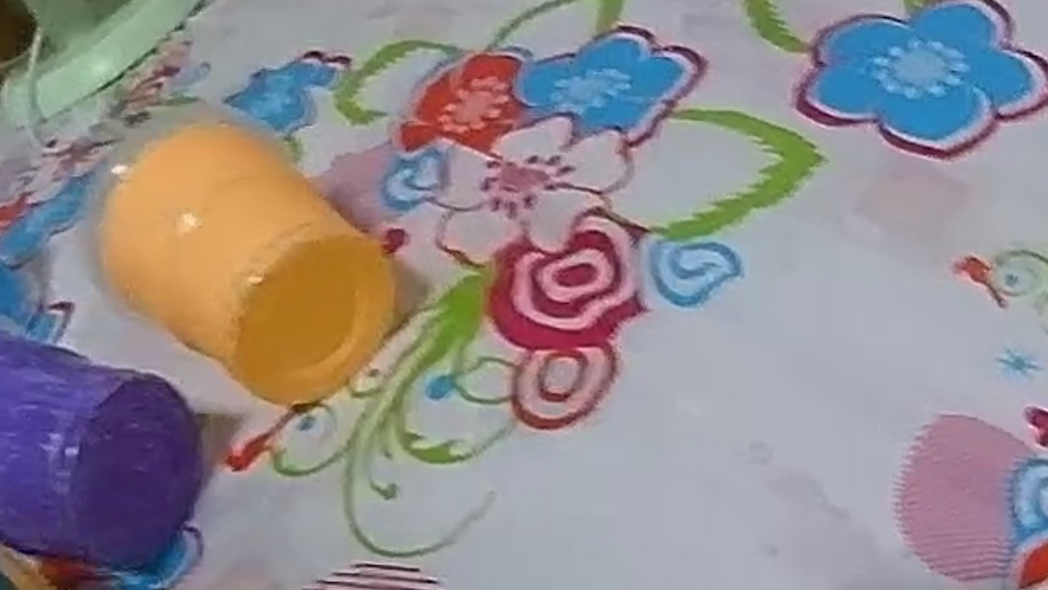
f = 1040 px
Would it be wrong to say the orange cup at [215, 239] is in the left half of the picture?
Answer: No.
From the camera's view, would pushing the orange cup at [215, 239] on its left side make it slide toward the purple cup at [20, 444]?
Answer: No.
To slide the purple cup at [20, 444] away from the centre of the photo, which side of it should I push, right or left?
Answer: Right.
